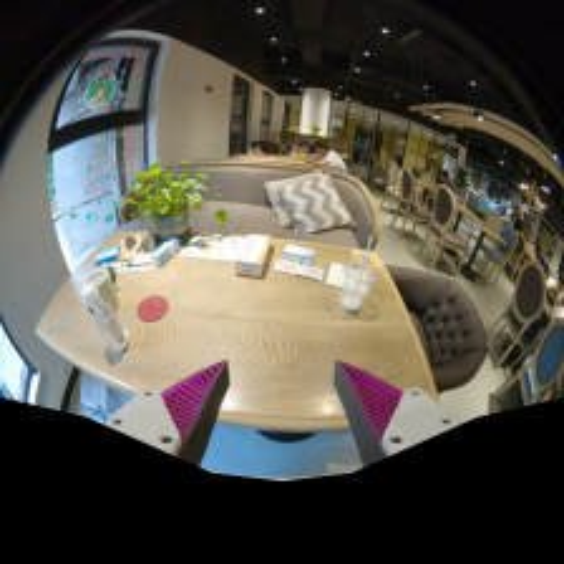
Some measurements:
potted plant in frame: YES.
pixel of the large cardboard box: Not visible.
less depth (the patterned cushion vs the point at [449, 192]): The patterned cushion.
box pixel: [248, 253]
3D dist the point at [446, 250] to the small red coaster at [154, 308]: 359.1 centimetres.
